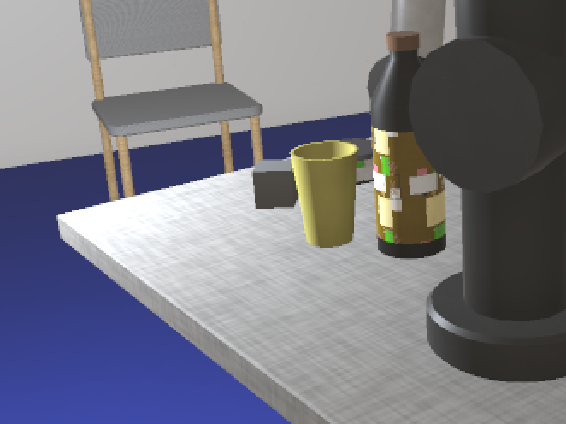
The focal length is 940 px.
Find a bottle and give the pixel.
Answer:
[402, 163]

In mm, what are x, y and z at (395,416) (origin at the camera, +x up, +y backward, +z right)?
(-137, -630, 76)

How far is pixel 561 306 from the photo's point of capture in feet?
2.201

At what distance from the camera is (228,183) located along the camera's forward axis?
1143mm

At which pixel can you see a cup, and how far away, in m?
(327, 190), 0.894 m

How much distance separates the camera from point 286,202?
1041 millimetres

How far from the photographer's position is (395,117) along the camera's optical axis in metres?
0.833

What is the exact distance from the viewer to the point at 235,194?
110.4 centimetres

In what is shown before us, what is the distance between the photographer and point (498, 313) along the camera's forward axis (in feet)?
2.192

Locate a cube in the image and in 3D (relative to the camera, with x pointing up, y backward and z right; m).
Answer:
(274, 185), at (0.029, -1.036, -0.009)

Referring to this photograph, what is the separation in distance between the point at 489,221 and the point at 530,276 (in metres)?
0.049

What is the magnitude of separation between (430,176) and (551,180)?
228 millimetres

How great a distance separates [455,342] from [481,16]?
0.760ft

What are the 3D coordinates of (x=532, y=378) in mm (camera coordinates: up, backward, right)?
(-117, -647, 174)

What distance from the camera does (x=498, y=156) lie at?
606 mm

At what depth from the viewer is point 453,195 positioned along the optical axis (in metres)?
1.034
